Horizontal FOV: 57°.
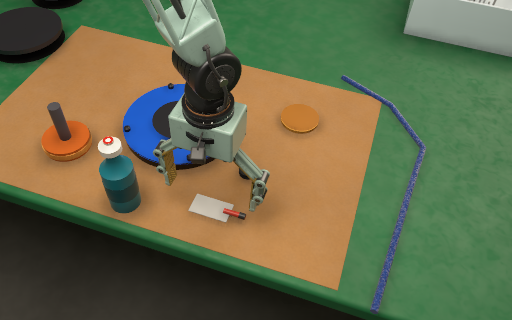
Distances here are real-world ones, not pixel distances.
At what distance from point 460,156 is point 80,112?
979mm

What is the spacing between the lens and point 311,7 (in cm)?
159.4

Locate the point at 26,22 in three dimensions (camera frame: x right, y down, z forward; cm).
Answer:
(-68.2, -40.8, 139.3)

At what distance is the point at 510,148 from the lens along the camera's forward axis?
1.204 meters

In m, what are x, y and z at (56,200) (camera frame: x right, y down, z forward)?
(-0.444, 0.090, 1.045)

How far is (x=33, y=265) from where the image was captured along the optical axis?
171.9cm

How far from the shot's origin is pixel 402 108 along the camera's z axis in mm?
1286

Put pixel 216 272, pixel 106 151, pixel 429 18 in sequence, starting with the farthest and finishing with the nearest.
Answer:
pixel 216 272, pixel 429 18, pixel 106 151

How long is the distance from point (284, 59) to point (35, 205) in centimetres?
78.9

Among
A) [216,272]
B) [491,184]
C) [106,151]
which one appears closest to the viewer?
[106,151]

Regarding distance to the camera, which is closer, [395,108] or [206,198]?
[206,198]

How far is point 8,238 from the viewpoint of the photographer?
178.6cm

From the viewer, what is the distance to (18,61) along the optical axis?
1.344 metres

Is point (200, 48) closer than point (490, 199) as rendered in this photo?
Yes

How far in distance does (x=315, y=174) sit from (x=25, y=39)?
91.1 centimetres

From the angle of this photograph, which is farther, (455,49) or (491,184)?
(455,49)

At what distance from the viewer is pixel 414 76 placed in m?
1.377

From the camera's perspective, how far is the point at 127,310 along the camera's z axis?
1624 millimetres

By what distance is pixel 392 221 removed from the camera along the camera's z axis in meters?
1.045

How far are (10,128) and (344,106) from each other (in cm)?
86.5

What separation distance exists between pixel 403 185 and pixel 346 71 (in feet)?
1.397

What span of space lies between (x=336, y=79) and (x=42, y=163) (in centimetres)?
81.3

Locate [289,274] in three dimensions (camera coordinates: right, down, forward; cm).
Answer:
(6.8, 23.2, 94.9)
